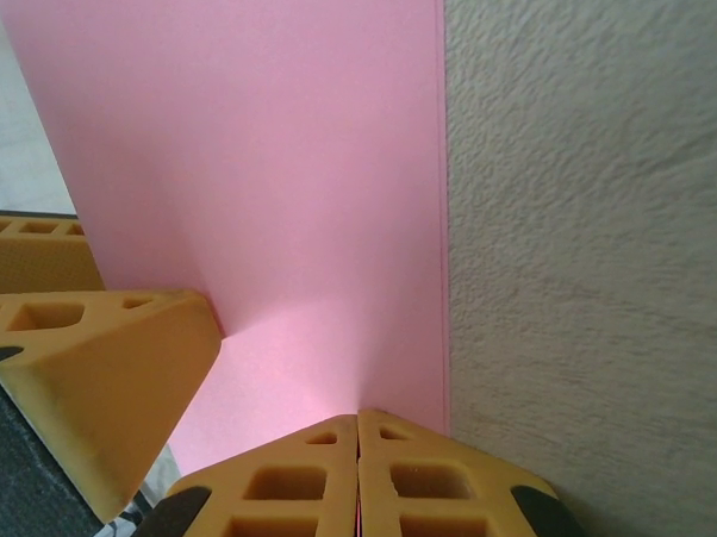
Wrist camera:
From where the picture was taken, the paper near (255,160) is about 0.08 meters away.
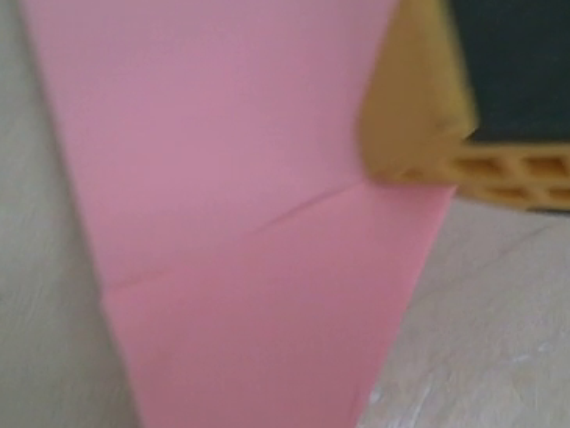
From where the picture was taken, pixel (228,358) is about 0.15 meters away.
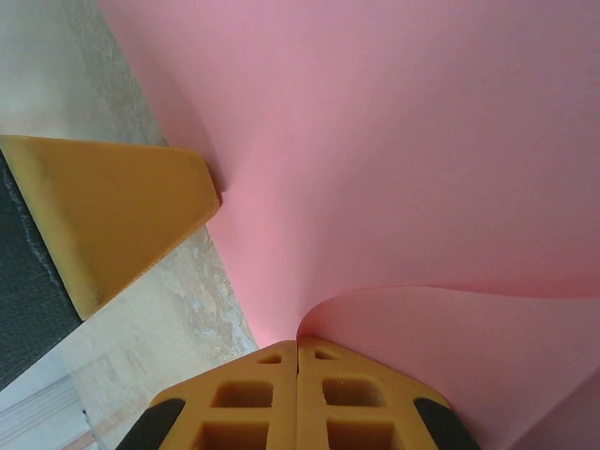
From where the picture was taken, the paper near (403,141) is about 0.06 meters away.
